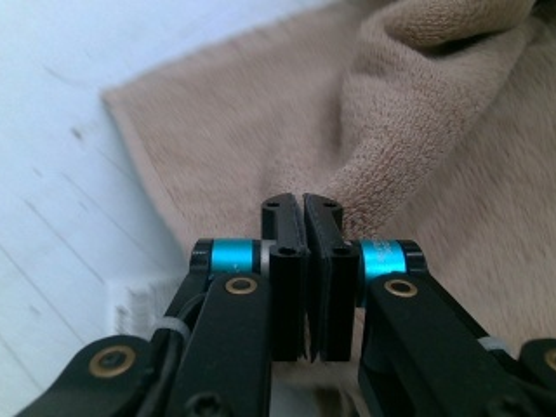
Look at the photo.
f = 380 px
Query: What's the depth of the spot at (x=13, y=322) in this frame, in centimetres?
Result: 13.9cm
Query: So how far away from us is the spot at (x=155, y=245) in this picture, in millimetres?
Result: 157mm
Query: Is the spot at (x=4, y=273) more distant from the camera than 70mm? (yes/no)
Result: yes
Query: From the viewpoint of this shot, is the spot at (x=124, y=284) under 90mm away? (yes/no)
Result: no
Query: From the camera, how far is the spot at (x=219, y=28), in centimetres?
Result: 22.8cm
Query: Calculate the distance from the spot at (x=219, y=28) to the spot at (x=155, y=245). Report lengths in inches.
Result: 5.7in
